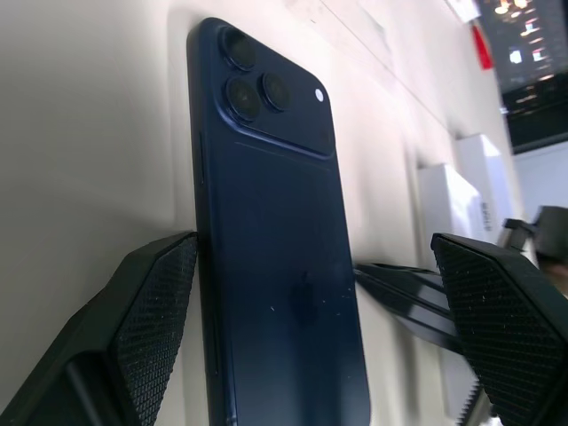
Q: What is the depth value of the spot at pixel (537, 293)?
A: 6.4 centimeters
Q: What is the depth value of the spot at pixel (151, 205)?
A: 9.6 centimeters
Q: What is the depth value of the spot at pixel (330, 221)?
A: 14.3 centimeters
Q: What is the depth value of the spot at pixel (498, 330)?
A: 7.0 centimeters
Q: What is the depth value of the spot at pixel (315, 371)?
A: 12.0 centimeters
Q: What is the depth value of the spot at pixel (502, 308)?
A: 6.9 centimeters
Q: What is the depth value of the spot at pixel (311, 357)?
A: 12.0 centimeters
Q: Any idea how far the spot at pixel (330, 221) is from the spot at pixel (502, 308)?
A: 8.0 centimeters
